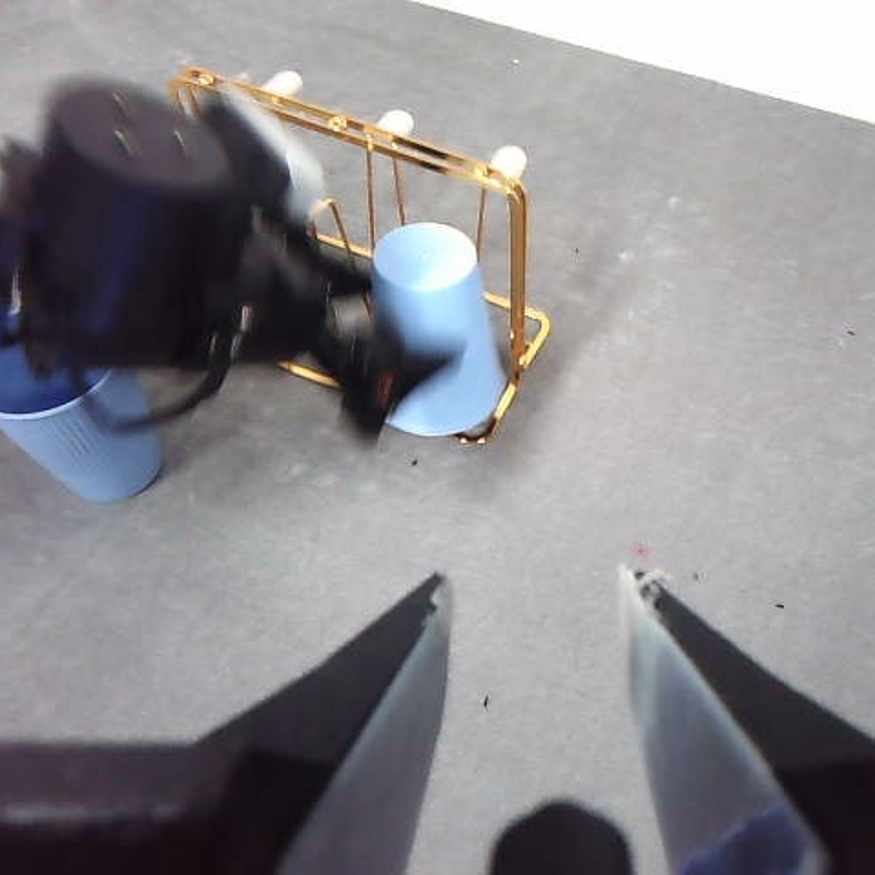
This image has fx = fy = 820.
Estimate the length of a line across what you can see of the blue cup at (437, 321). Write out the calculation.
Actual span ≈ 12.9 cm
Opposite edges: (425, 223), (451, 433)
Span in the image = sqrt((451 - 425)^2 + (433 - 223)^2) = 212 px
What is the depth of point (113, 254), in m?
0.30
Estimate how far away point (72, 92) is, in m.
0.30
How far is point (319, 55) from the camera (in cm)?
78.2
